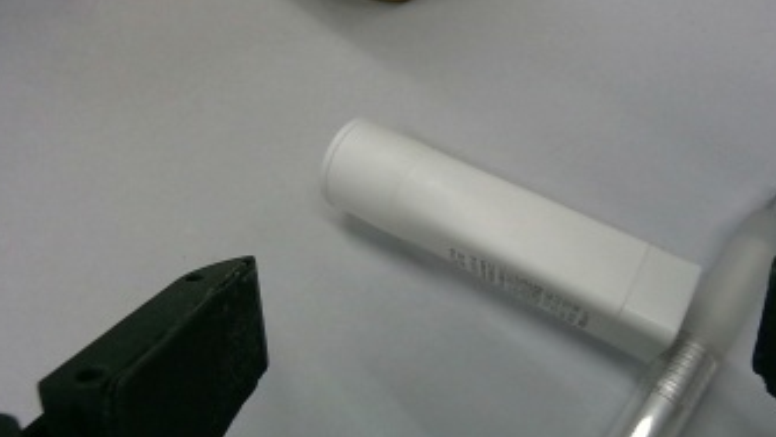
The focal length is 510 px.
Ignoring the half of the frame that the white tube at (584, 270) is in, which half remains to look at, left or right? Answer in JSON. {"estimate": "left"}
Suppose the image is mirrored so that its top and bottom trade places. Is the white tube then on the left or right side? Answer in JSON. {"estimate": "right"}
